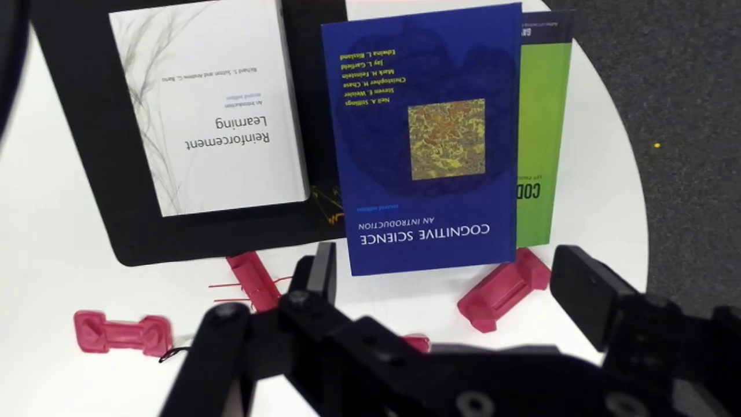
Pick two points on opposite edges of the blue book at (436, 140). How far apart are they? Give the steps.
Actual span ≈ 18.2 cm
Edge pixels: (336, 151), (517, 132)
Apparent span = √((517 - 336)² + (151 - 132)²) = 182 px
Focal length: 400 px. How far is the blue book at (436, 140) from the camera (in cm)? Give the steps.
Depth = focal length · actual span / apparent span = 400 · 18.2 / 182 = 40.0 cm
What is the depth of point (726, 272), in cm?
142.7
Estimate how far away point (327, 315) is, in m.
0.11
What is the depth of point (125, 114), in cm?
50.7
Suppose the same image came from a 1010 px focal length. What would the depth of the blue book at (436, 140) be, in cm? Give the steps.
Depth = focal length · actual span / apparent span = 1010 · 18.2 / 182 = 101.0 cm
